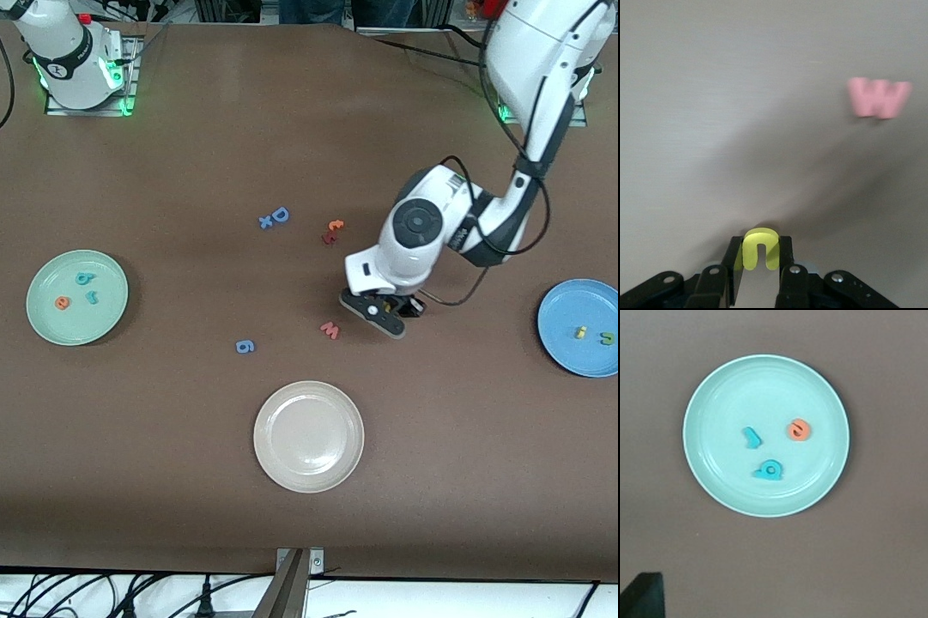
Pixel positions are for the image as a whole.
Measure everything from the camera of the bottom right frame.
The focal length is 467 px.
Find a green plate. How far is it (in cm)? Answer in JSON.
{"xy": [713, 451], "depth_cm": 57.9}
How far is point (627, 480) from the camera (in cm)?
59.6
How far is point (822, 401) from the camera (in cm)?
56.5
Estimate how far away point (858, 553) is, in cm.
60.4
